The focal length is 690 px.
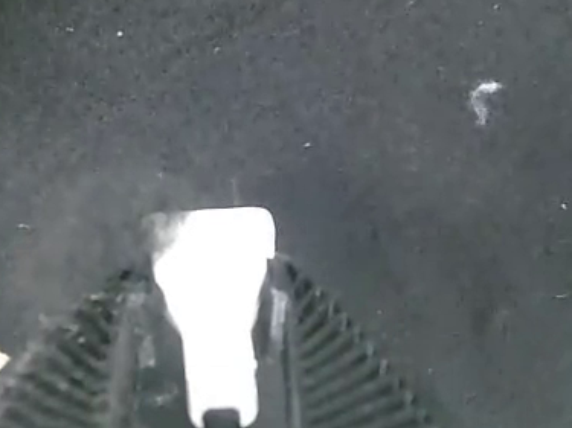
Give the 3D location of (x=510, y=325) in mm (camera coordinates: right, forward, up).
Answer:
(76, 244, -38)

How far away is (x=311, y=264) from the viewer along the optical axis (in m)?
0.219

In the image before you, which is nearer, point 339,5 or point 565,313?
point 339,5

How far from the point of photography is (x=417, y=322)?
0.768 feet

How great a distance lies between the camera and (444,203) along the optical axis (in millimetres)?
226

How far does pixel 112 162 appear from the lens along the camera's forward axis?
19.6cm

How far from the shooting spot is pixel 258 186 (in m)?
0.208

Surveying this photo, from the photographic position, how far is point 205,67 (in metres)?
0.196

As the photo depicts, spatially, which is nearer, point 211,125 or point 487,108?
point 211,125

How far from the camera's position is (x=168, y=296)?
0.118 meters

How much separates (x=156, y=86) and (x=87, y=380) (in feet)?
0.373

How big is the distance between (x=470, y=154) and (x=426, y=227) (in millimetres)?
27

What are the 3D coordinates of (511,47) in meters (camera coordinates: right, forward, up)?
(0.070, 0.217, 0.052)

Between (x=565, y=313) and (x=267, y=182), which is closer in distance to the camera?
(x=267, y=182)

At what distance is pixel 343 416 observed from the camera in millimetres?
92

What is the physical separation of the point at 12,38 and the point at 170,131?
1.92 inches

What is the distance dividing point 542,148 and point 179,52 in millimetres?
121
